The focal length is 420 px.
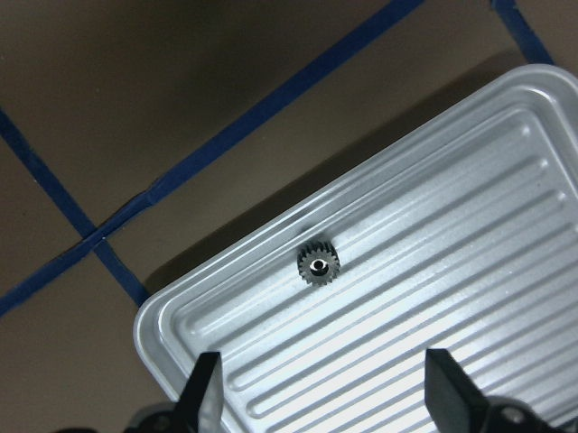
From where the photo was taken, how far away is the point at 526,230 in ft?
0.710

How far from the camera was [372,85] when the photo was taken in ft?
0.688

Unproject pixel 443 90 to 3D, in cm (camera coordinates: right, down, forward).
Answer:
(7.6, -6.3, 20.9)

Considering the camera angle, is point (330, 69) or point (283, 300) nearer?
point (330, 69)

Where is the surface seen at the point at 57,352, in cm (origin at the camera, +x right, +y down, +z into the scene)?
(-13.7, 8.0, 24.6)

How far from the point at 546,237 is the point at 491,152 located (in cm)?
5.4

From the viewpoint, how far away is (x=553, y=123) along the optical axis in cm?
20.5

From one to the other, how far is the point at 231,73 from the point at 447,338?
0.182 m

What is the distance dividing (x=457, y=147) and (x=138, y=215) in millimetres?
171

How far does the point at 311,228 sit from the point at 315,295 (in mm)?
37

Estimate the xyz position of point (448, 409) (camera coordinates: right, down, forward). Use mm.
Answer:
(48, 58, 127)

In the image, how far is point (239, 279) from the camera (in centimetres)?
22.9

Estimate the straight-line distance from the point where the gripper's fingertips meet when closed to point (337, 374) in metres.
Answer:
0.084

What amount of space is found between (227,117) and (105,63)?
68 millimetres

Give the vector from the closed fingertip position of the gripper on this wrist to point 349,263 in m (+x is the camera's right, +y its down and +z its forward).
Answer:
(0.020, -0.032, 0.064)

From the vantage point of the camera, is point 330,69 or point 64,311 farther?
point 64,311

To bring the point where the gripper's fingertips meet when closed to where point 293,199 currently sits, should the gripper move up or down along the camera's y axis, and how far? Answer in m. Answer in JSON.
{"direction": "up", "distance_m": 0.067}

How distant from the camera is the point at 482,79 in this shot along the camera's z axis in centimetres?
20.7

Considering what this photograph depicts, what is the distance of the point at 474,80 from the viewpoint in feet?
0.679

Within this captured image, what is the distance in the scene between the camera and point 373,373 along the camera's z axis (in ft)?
0.771

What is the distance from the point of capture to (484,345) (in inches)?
8.99

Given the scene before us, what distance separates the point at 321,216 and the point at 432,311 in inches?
3.11

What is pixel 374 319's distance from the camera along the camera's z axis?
229mm

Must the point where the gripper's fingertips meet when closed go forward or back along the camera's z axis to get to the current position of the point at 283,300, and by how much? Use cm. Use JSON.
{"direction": "forward", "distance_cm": 7.0}
